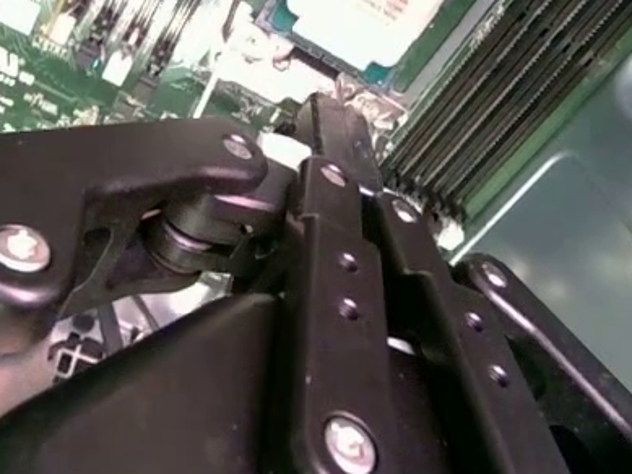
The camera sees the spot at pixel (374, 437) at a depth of 7 cm.
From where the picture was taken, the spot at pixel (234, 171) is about 11 cm away.
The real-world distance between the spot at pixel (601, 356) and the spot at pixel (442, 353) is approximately 11 cm.
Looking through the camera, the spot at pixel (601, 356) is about 19 cm away.
